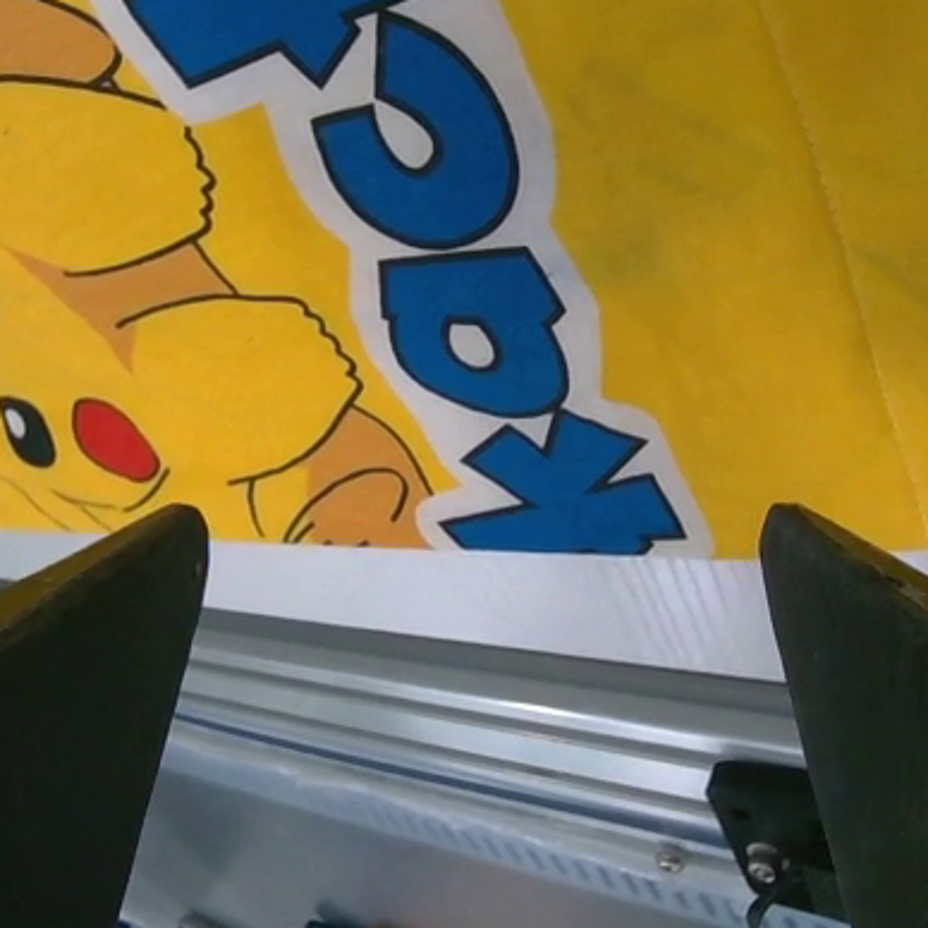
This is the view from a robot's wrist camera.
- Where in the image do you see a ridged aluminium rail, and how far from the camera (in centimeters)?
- (460, 682), 33.4 cm
